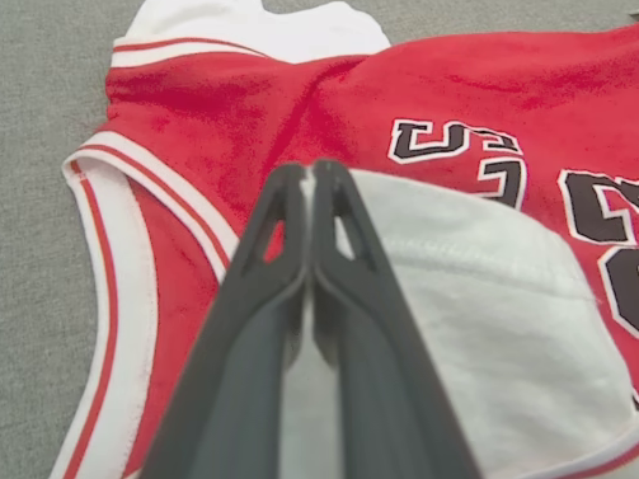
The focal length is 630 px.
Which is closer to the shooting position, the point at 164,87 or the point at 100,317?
the point at 100,317

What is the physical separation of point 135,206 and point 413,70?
5.68 inches

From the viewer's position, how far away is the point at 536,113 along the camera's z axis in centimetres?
31.4

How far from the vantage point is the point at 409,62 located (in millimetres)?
293

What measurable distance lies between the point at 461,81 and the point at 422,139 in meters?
0.05

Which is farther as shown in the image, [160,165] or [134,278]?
[160,165]

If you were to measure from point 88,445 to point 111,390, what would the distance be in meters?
0.02

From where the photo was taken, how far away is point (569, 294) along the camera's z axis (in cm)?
14.7

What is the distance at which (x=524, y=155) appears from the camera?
0.939 ft

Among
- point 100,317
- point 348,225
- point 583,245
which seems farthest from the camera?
point 583,245

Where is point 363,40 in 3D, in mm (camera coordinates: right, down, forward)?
(25, -109, 329)

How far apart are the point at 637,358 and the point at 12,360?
0.23m

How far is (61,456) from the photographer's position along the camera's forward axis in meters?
0.21

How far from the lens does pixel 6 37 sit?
32.9 centimetres

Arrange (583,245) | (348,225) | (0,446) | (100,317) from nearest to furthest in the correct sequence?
(348,225) → (0,446) → (100,317) → (583,245)

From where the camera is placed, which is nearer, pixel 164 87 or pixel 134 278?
pixel 134 278

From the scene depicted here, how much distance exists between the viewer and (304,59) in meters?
0.30

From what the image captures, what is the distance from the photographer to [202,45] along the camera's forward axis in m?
0.28

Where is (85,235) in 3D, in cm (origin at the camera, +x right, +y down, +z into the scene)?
(-9.8, -0.2, 25.7)

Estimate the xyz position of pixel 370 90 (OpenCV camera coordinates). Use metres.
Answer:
(0.024, -0.069, 0.282)

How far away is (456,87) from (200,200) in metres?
0.14

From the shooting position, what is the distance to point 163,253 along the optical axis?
251 mm

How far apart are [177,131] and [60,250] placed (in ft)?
0.25
